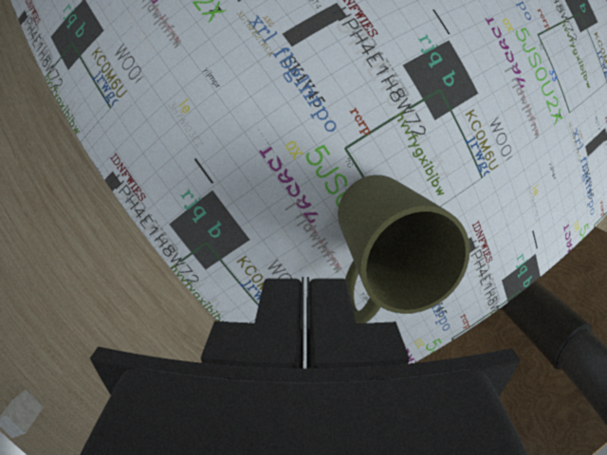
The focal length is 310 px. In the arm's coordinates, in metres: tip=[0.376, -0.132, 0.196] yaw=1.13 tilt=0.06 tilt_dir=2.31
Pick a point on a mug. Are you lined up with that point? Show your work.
Mug: at (403, 250)
Where the gripper would land: (301, 201)
Gap right in the picture ≈ 0.085 m
Gap up in the picture ≈ -0.034 m
Picture right, in the arm's axes = (cos(yaw), sin(yaw)) = (cos(1.13), sin(1.13)) = (0.427, 0.904)
Picture up, in the arm's axes = (-sin(yaw), cos(yaw)) = (-0.904, 0.427)
Move = gap right * picture right + gap up * picture up = 0.085 * (0.427, 0.904) + (-0.034) * (-0.904, 0.427) = (0.067, 0.062) m
New position = tip + move = (0.376, -0.132) + (0.067, 0.062) = (0.443, -0.070) m
Length of the move = sqrt(0.067^2 + 0.062^2) = 0.091 m
Lined up (within 0.02 m)? 0.091 >= 0.02, so no
